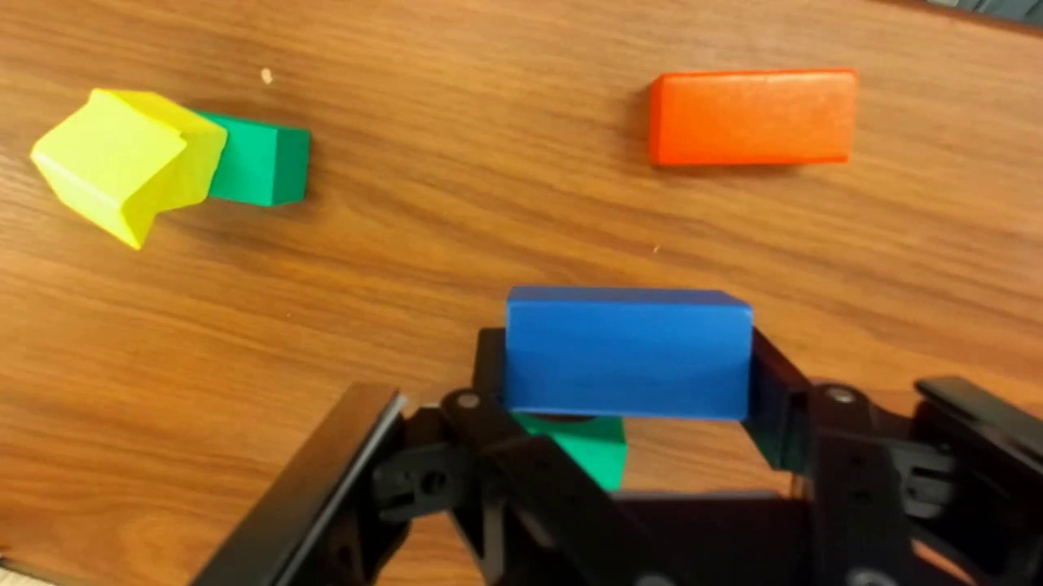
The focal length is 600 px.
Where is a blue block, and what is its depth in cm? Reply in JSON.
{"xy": [628, 358], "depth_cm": 15.2}
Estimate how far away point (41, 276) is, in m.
0.27
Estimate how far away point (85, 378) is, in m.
0.28
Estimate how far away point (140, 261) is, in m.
0.26
